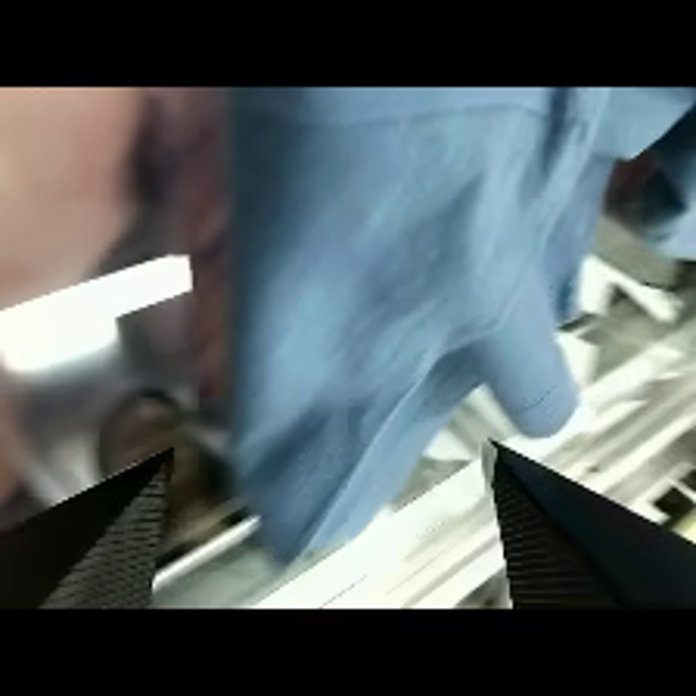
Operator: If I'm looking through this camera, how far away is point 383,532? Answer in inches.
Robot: 13.1 in
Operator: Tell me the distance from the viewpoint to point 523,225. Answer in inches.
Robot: 6.5 in
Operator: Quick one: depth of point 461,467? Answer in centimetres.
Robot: 34.3 cm
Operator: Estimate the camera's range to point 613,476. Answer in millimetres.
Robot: 524 mm
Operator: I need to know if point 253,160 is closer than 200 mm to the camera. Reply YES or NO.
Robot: YES
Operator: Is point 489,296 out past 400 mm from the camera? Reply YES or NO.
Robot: NO
